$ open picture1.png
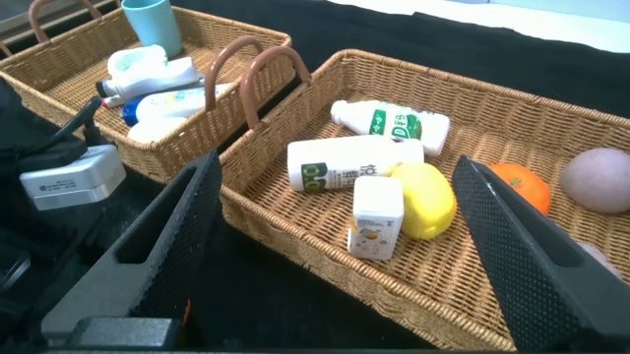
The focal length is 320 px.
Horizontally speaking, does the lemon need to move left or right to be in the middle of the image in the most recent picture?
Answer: Left
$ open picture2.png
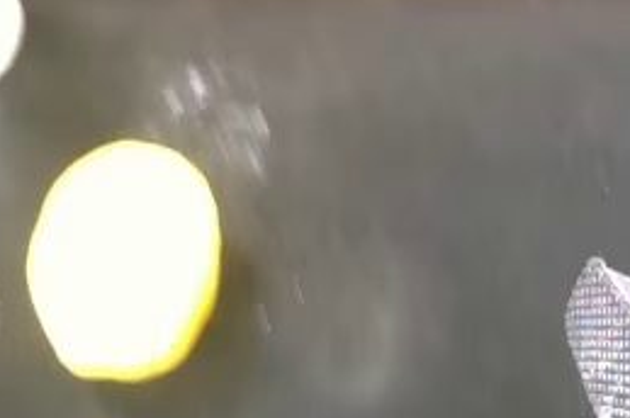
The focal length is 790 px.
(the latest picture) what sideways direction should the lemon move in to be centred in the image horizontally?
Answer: Right
